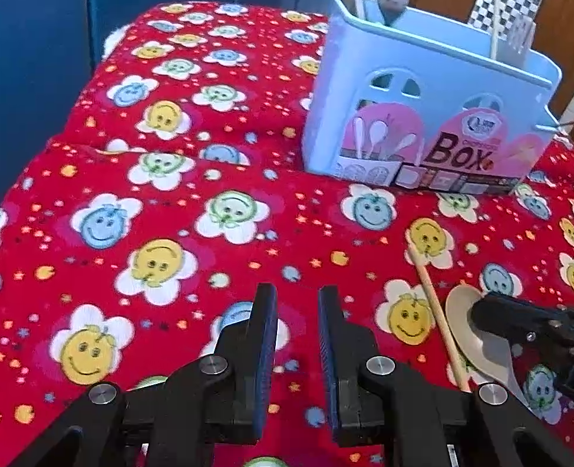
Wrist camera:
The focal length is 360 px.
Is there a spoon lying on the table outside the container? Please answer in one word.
Yes

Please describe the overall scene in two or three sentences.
A table is covered with a red cloth patterned with smiling flowers, and a light blue container holding utensils stands towards the back. A pale spoon and a slender light-coloured stick lie on the cloth at the right. Black gripper fingers extend into view from the bottom, and another dark mechanical part is visible at the right edge.

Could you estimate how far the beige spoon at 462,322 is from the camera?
180 millimeters

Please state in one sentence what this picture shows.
The picture shows black gripper fingers above a table with a red floral covering, on which a light blue utensil container, a spoon and a slender stick are placed.

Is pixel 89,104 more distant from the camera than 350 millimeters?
no

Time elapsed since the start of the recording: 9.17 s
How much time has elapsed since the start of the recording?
9.17 s

